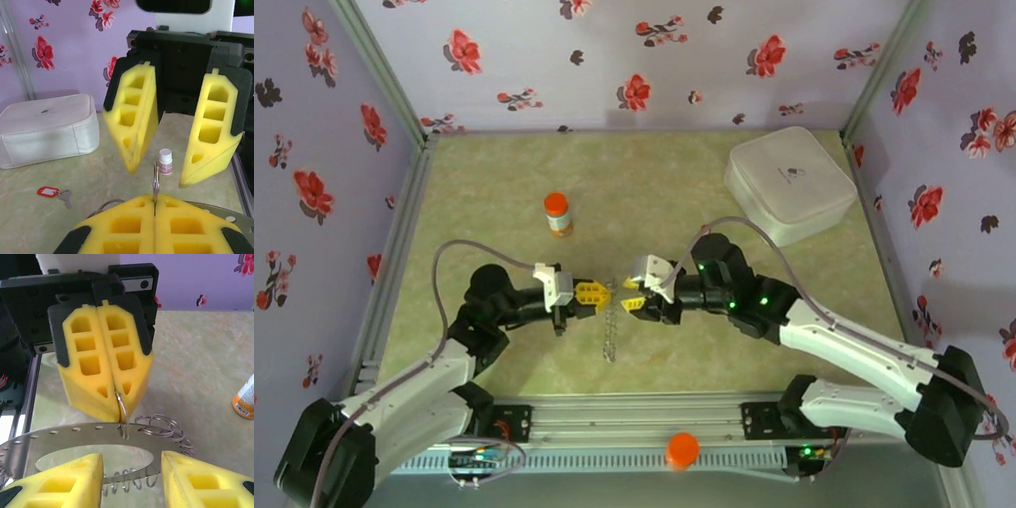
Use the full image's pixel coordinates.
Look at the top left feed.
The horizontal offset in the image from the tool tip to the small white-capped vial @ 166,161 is 2.1 centimeters to the right.
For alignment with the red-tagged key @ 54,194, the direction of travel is left.
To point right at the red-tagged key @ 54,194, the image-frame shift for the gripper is down.
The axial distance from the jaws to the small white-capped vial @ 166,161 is 27.2 centimeters.
